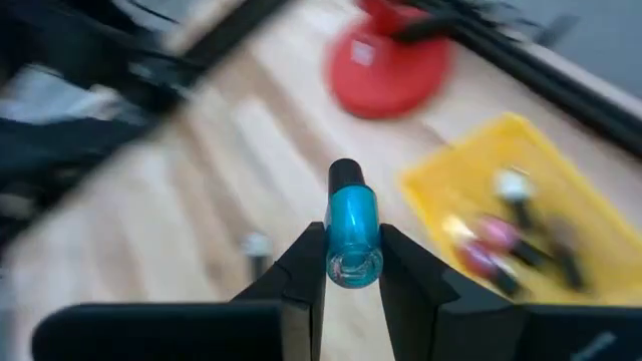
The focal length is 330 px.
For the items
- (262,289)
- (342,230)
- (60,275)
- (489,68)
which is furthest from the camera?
(60,275)

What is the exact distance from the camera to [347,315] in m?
0.314

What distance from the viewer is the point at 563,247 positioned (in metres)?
0.251

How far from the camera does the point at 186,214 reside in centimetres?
43.5

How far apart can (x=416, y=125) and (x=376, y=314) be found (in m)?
0.200

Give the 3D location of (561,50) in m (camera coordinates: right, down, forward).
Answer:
(0.240, -0.133, 0.325)

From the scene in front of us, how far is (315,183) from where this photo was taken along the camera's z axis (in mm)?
380

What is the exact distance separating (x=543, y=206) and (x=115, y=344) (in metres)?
0.320

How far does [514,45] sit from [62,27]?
50.8 centimetres

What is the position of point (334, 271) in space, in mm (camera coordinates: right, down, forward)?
(4, 25, 93)

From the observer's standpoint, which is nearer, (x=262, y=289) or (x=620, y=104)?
(x=262, y=289)

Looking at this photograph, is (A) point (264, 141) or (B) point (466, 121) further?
(A) point (264, 141)

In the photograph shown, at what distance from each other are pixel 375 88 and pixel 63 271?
51.5 cm

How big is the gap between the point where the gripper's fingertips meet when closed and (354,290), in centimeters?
22.9

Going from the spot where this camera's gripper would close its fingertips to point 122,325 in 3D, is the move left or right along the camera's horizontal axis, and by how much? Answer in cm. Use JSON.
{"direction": "left", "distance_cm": 3.3}

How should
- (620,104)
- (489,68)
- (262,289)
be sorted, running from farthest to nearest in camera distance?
(489,68) > (620,104) > (262,289)

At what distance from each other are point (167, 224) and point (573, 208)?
1.467 feet

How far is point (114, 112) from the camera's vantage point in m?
0.518

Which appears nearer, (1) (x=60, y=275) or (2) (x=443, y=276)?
(2) (x=443, y=276)

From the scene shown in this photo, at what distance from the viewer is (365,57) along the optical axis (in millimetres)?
385

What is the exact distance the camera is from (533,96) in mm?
323

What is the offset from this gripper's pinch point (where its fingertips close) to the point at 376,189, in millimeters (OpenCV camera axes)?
(48, -12, 241)

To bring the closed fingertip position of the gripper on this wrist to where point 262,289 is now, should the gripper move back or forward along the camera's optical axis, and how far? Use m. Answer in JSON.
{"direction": "back", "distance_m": 0.046}

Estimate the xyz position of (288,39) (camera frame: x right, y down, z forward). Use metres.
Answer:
(-0.049, -0.212, 0.483)

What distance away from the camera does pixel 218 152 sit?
17.82 inches

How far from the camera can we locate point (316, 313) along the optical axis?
0.068 meters

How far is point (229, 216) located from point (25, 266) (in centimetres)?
38.1
